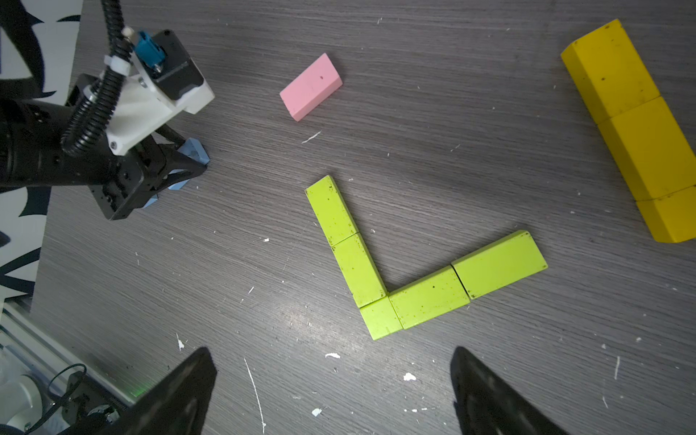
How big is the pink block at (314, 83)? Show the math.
True span ~ 5.9 cm
Edges: (286, 107), (334, 68)
Apparent span = sqrt((334 - 286)**2 + (107 - 68)**2) = 62 px
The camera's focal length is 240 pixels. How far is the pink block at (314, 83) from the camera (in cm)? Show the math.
Depth = focal length * true span / apparent span = 240 * 5.9 / 62 = 22.8 cm
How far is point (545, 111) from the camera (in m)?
0.198
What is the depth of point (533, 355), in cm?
19.9
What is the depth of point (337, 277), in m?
0.251
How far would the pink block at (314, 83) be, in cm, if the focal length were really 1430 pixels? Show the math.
Depth = focal length * true span / apparent span = 1430 * 5.9 / 62 = 136.1 cm
